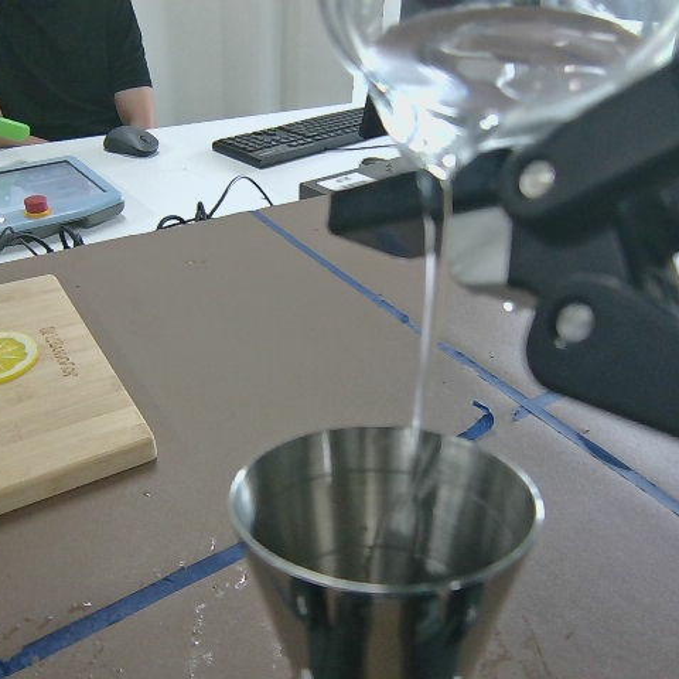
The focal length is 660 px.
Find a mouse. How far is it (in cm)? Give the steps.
Position in the image: (128, 140)
Edge pixels: (106, 136), (157, 146)
Span in the image = sqrt((157 - 106)^2 + (146 - 136)^2) = 52 px
Real span ≈ 9.4 cm
Distance from the camera = focal length * real span / span in the image = 660 * 9.4 / 52 = 119.3 cm
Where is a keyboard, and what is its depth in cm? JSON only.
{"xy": [279, 144], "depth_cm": 121.7}
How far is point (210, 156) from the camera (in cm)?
119.8
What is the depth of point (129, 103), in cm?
146.6
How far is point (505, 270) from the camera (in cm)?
14.7
